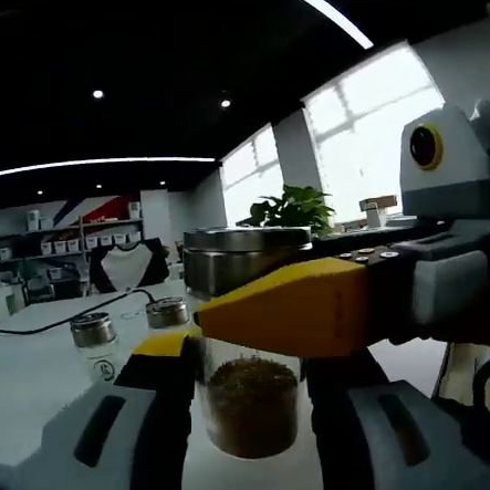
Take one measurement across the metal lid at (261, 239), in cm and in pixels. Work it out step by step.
Physical span ≈ 4.9 cm
Opposite edges: (184, 241), (310, 238)
Span in the image = √((310 − 184)² + (241 − 238)²) = 126 px
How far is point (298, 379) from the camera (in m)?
0.085
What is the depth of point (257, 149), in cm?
364.0
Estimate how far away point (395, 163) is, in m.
1.946
